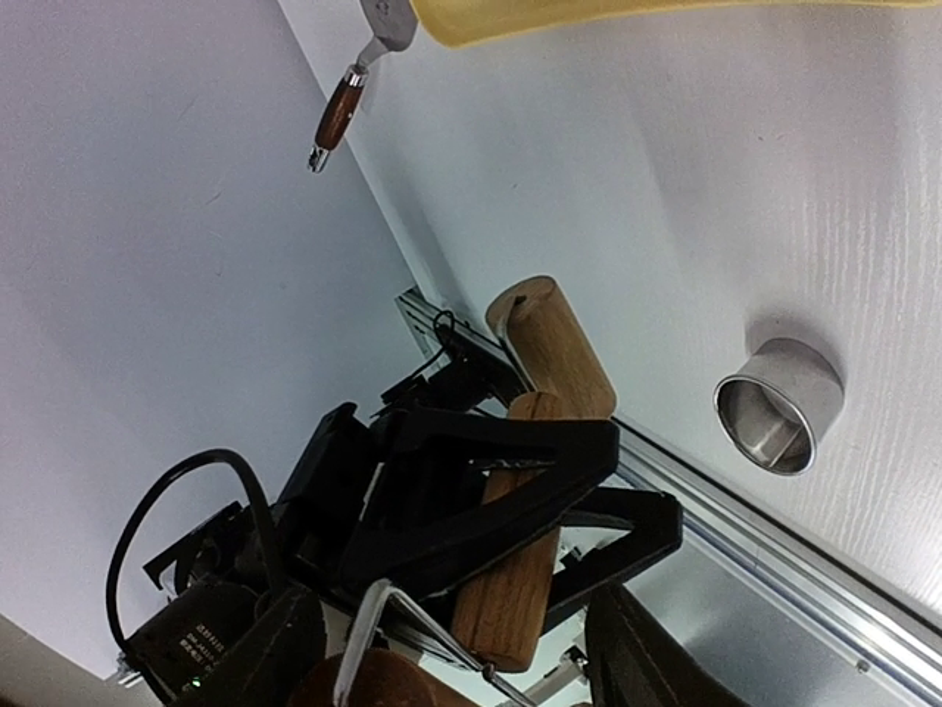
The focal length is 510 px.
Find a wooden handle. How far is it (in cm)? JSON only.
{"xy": [532, 315], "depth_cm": 18.0}
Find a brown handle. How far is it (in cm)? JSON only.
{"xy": [348, 92], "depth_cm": 38.9}
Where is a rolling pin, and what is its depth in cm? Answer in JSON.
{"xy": [498, 617], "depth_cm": 11.9}
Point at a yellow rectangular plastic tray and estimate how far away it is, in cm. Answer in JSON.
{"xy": [459, 22], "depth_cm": 26.1}
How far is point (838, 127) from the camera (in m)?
0.13
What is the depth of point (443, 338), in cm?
67.5
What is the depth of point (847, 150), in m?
0.13
